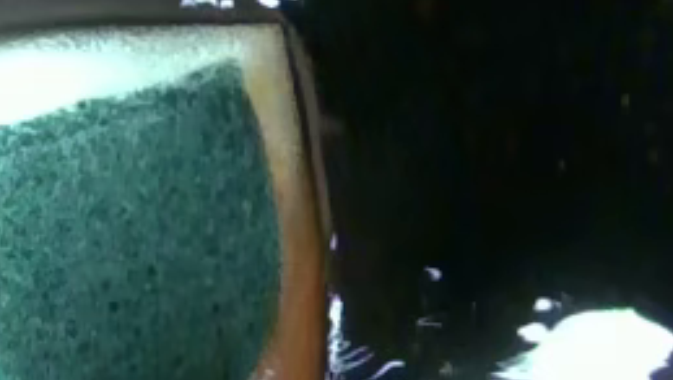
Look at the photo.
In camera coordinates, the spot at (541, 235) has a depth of 8 cm.
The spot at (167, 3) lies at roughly 8 cm from the camera.
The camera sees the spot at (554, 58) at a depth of 8 cm.
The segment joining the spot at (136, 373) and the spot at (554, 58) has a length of 5 cm.
